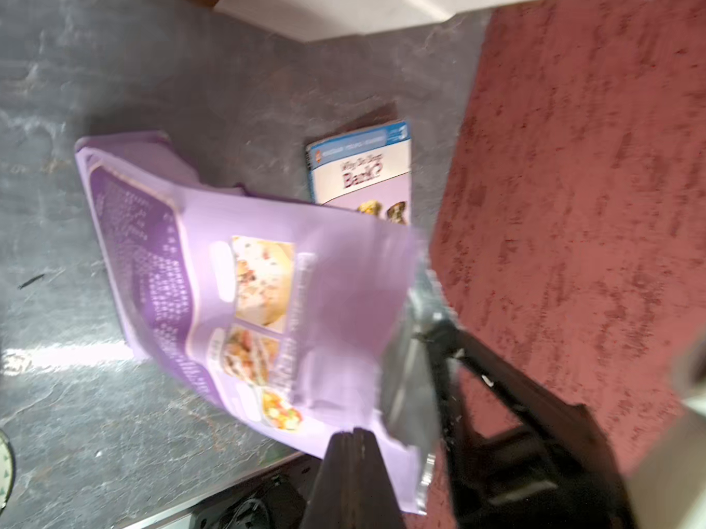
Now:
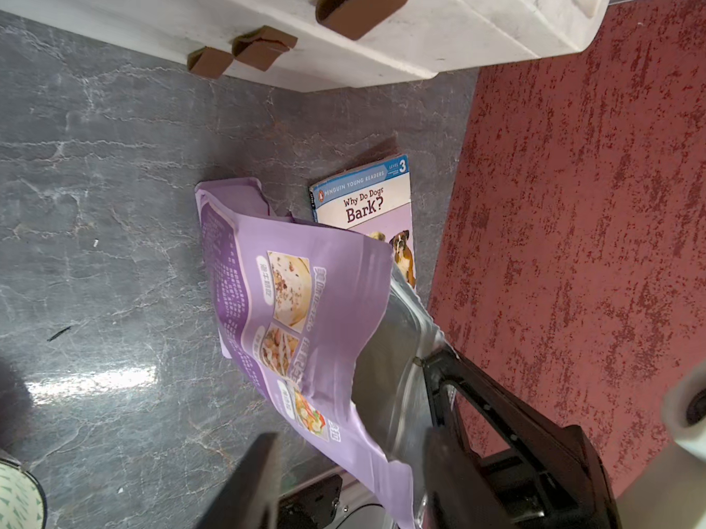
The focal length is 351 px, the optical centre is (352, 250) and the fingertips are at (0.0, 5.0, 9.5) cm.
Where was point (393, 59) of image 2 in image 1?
out of view
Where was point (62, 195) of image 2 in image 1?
[35, 125]
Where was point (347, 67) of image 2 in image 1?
out of view
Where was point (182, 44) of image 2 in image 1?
out of view
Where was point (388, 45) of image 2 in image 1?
out of view
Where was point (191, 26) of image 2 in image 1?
out of view
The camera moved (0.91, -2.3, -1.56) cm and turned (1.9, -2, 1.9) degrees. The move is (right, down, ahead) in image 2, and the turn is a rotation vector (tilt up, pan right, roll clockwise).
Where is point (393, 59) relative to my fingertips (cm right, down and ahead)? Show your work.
Same point in image 1: out of view, so can't triangulate
Estimated depth ~ 22.7 cm
Right of the camera ~ 2.6 cm
Down from the camera ~ -11.6 cm
Offset = (right, down, depth) - fingertips = (2.6, -11.6, 22.7) - (0.0, 5.0, 9.5) = (2.6, -16.6, 13.2) cm
Between the fingers? no
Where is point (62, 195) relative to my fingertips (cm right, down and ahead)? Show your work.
Same point in image 1: (35, 125)
Lens distortion: small, but non-square pixels can throw off triangulation
Estimated depth ~ 24.4 cm
Right of the camera ~ -20.2 cm
Down from the camera ~ -3.6 cm
Offset = (right, down, depth) - fingertips = (-20.2, -3.6, 24.4) - (0.0, 5.0, 9.5) = (-20.2, -8.6, 14.9) cm
Between the fingers? no
